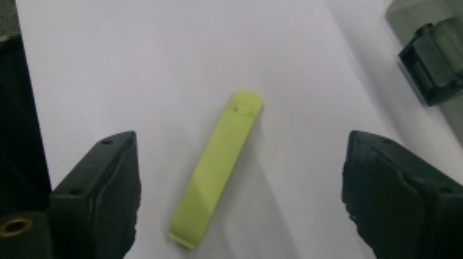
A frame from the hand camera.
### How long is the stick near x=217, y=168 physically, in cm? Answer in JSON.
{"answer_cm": 6.8}

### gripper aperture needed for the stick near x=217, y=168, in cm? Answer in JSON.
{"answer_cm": 1.2}

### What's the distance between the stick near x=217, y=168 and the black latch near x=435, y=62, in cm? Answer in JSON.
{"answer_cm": 9.0}

